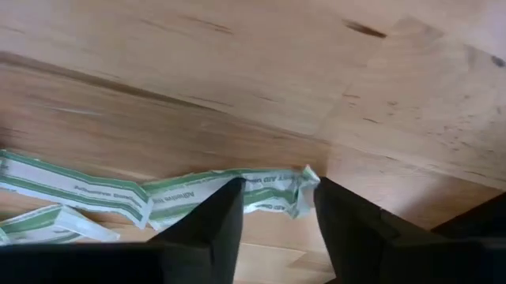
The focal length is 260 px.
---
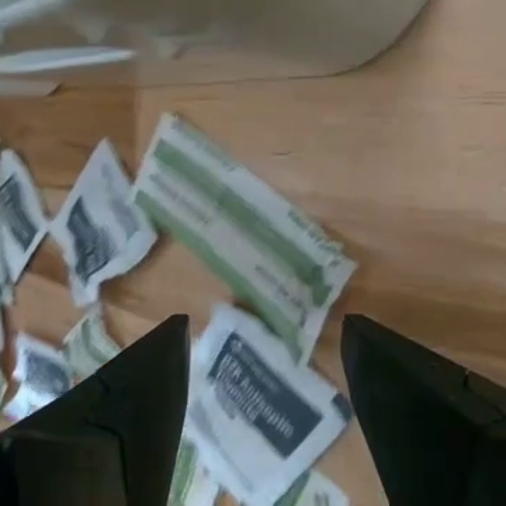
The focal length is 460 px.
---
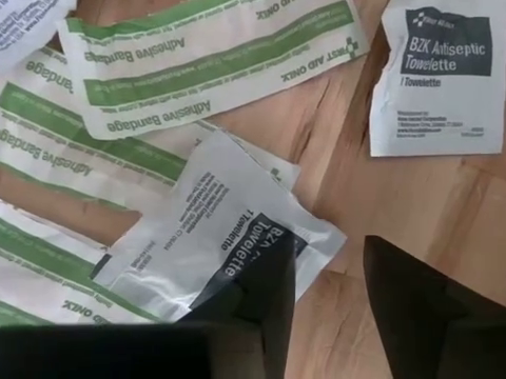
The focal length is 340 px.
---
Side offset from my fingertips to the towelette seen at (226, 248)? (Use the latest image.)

left 3.0 cm

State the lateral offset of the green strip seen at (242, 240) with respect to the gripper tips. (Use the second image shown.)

left 0.7 cm

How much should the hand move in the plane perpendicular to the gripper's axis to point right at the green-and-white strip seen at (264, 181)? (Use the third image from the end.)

left 0.8 cm, then up 0.5 cm

